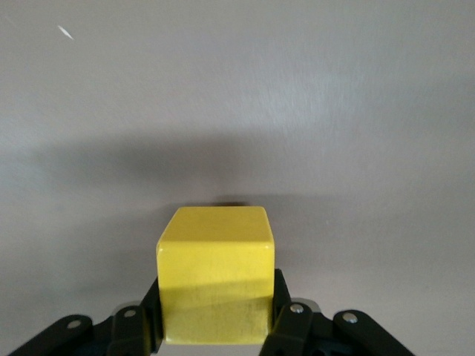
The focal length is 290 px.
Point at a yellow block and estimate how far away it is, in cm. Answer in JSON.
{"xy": [215, 250], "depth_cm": 12.0}
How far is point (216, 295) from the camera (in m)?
0.123
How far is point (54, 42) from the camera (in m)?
0.166
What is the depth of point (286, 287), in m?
0.136
